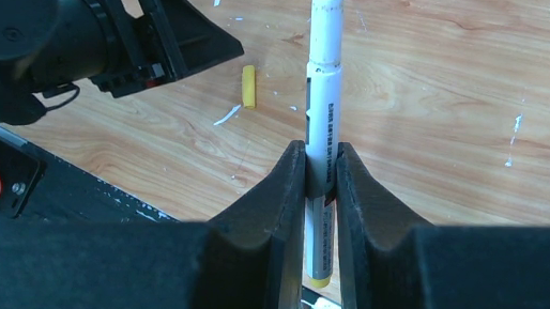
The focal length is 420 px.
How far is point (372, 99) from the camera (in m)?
0.36
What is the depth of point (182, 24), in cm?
31.0
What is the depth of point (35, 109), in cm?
25.2
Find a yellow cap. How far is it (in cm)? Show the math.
Position in the image: (248, 72)
Endpoints: (248, 65), (248, 107)
Apparent size = 107 - 65 = 42 px
Real size: about 4.3 cm
Distance = focal length * real size / apparent size = 420 * 4.3 / 42 = 43.0 cm
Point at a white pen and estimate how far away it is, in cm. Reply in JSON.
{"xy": [324, 72], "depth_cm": 11.3}
